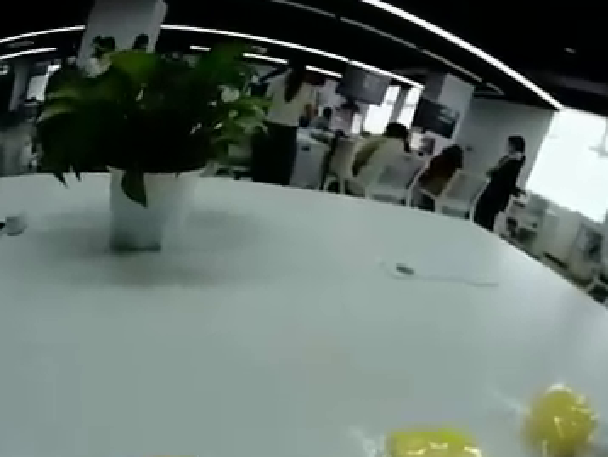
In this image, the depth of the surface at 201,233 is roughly 633 millimeters.
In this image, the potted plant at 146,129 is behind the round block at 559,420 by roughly 195 millimeters.
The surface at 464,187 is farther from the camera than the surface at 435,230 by 1772 millimeters.
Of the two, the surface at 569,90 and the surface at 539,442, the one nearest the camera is the surface at 539,442.
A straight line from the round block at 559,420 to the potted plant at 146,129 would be 619 millimeters long.
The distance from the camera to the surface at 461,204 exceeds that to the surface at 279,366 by 2513 millimeters.
